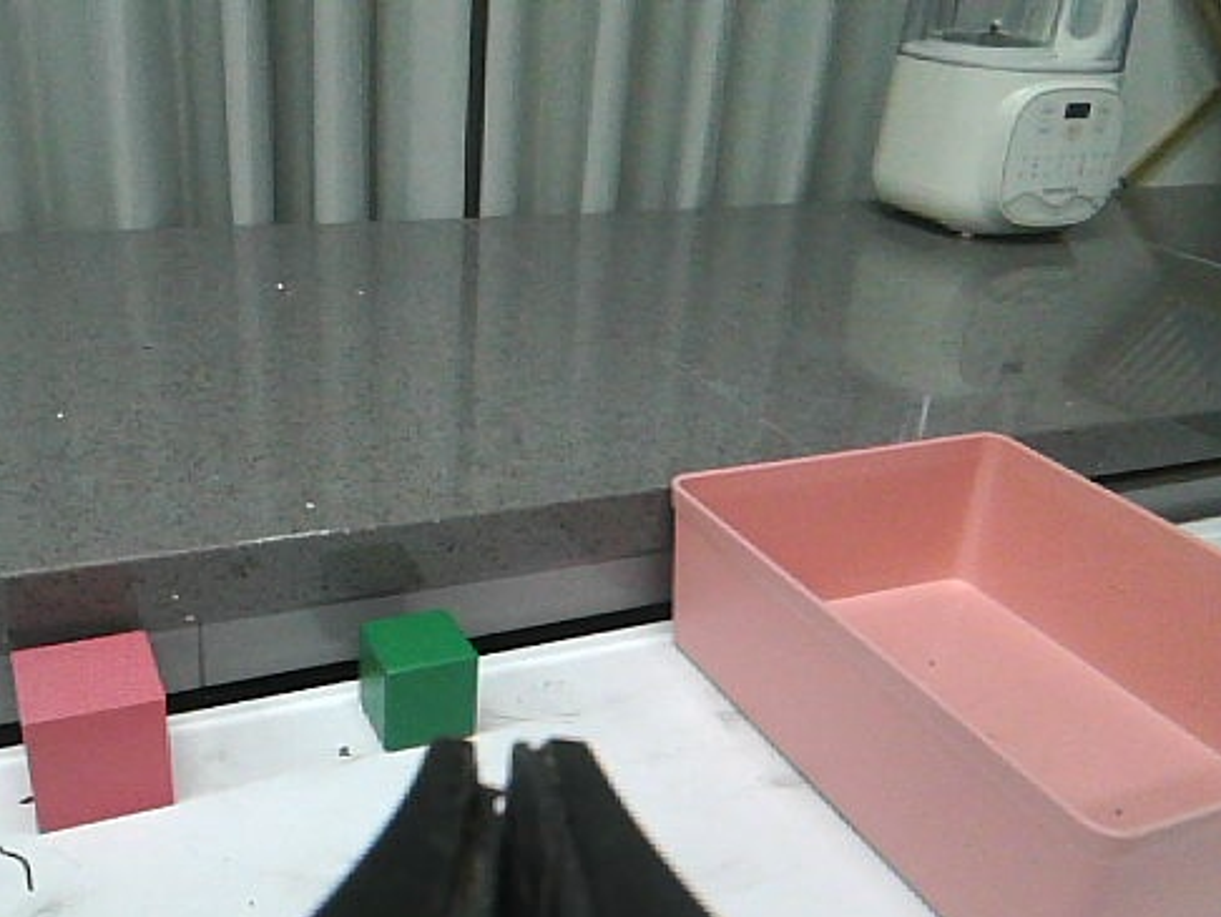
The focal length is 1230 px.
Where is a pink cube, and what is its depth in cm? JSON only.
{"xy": [94, 714], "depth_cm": 53.1}
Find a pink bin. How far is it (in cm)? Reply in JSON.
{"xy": [1053, 702], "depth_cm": 68.7}
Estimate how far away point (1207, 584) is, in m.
0.65
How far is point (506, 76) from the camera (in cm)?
120.2
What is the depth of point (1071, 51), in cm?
120.0
